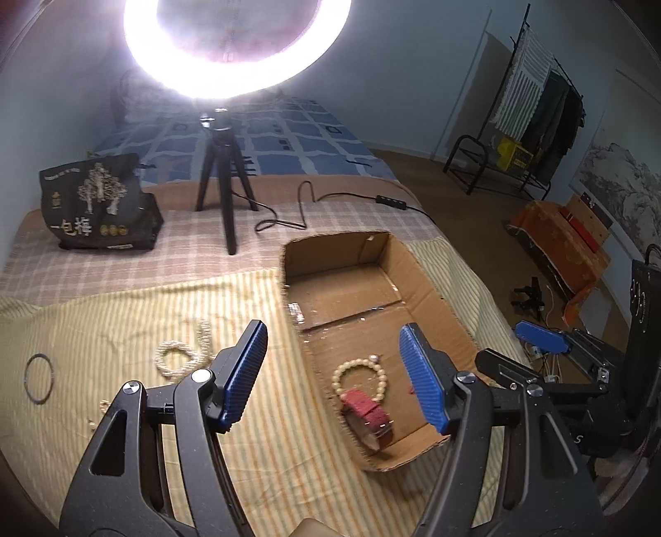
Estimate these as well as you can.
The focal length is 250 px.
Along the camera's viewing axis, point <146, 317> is 24 cm out.
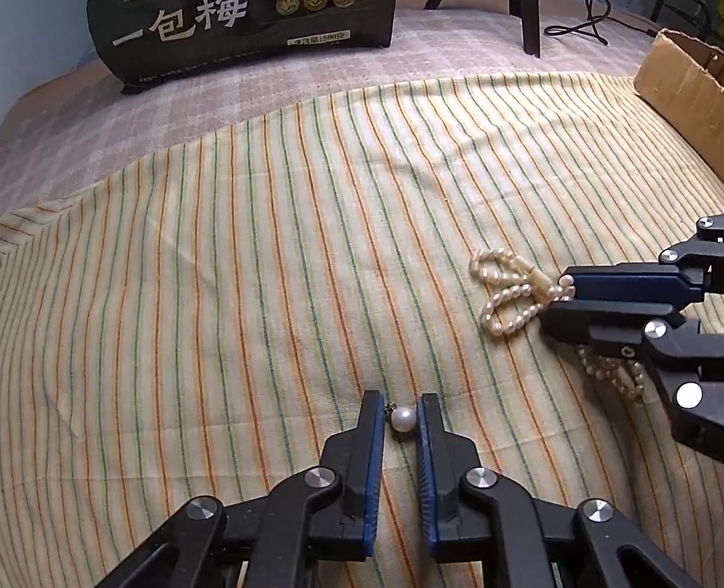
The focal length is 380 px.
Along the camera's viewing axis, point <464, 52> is 24 cm out.
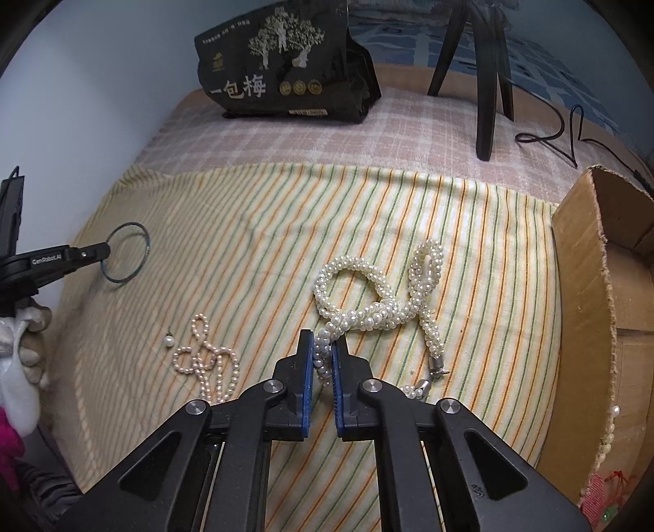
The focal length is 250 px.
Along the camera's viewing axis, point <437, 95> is 23 cm out.
